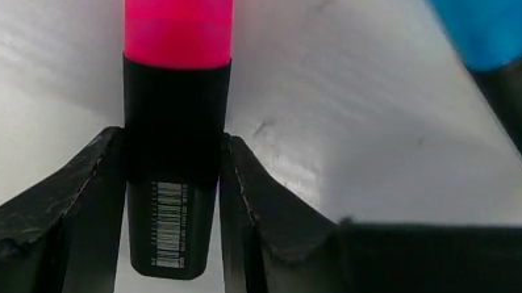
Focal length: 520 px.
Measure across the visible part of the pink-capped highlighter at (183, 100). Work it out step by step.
Physical size ≈ 2.6 cm
Edge pixels: (124, 99), (226, 101)
Apparent size = √((226 - 124)² + (101 - 99)²) = 102 px
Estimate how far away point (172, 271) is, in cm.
15.5
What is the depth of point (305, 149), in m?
0.163
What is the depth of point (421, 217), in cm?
17.4
